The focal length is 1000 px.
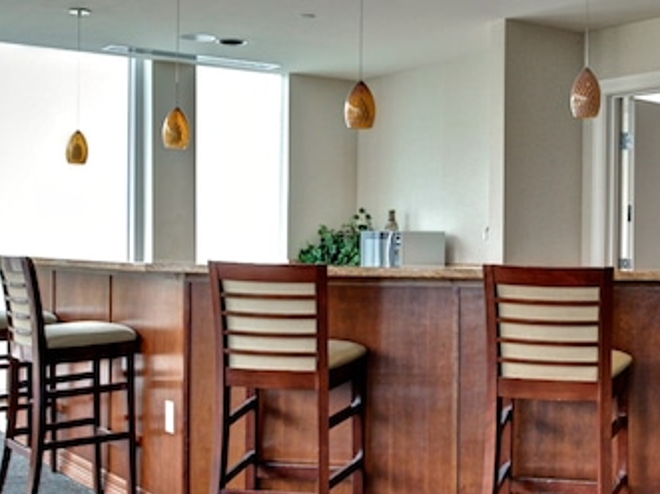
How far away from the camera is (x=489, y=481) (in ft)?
9.98

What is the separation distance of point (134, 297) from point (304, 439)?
43.1 inches

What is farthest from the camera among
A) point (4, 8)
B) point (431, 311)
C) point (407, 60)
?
point (407, 60)

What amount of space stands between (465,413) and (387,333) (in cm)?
40

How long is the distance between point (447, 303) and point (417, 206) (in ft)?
12.6

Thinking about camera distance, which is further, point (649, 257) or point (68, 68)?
point (68, 68)

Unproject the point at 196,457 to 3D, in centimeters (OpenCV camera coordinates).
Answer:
(-49, 78, 377)

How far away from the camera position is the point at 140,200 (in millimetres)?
7155

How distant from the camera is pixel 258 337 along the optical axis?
323 centimetres

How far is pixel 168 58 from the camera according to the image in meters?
6.95

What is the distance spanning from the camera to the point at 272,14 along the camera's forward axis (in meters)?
5.67

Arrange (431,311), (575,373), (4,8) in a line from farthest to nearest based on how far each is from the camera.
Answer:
(4,8)
(431,311)
(575,373)

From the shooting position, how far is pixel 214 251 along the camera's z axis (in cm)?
748

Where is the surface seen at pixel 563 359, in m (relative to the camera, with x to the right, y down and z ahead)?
(0.70, 0.34, 2.94)

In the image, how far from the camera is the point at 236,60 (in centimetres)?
714

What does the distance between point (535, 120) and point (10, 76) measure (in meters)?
3.50

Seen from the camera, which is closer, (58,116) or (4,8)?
(4,8)

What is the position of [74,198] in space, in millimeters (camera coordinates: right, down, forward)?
(-1720, -330, 7029)

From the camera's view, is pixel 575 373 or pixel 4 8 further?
pixel 4 8

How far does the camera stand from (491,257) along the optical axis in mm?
5796

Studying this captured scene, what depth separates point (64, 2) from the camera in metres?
5.55

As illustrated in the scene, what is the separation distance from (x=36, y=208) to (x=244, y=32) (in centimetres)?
191

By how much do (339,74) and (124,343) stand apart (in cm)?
399
